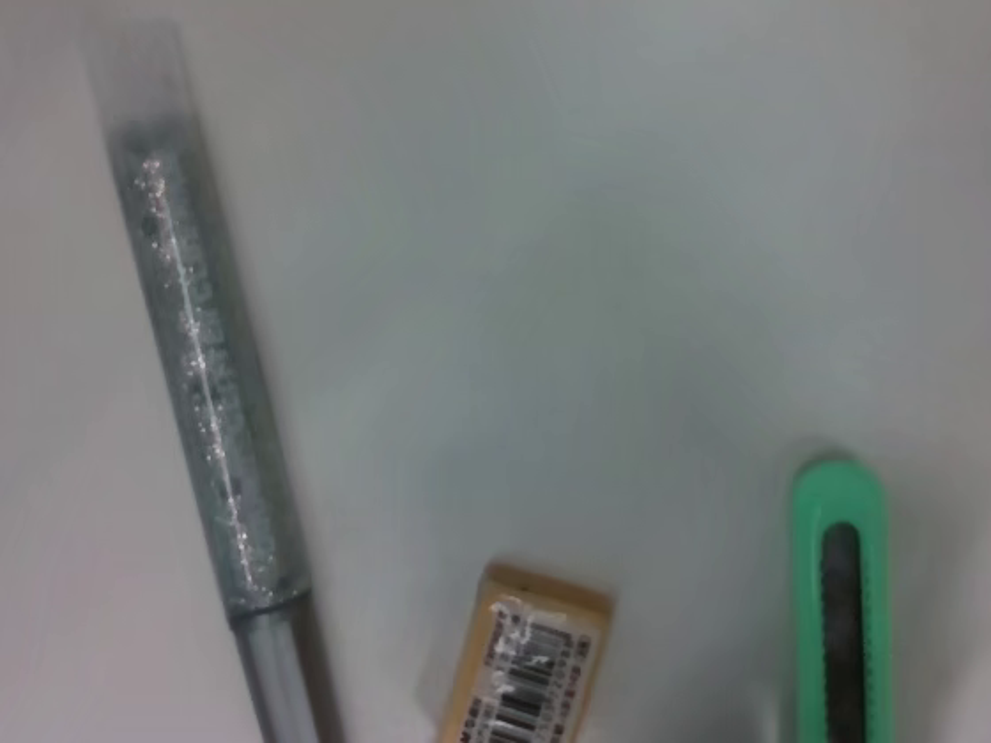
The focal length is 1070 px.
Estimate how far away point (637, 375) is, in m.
0.179
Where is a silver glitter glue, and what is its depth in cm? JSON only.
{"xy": [154, 145], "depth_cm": 17.5}
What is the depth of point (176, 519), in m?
0.182
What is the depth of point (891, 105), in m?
0.176
